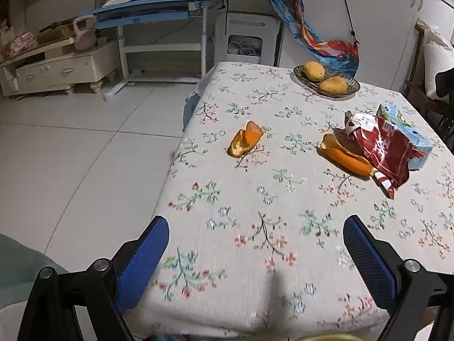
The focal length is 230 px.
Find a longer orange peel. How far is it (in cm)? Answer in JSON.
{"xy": [346, 158], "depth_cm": 26.2}
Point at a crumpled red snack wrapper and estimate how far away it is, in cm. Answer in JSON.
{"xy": [384, 145], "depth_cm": 27.9}
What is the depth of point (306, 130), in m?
0.32
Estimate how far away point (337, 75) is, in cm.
49.9
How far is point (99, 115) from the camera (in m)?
1.04
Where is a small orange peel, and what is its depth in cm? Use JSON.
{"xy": [244, 139], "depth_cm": 26.2}
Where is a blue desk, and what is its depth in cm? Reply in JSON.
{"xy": [158, 10], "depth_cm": 85.3}
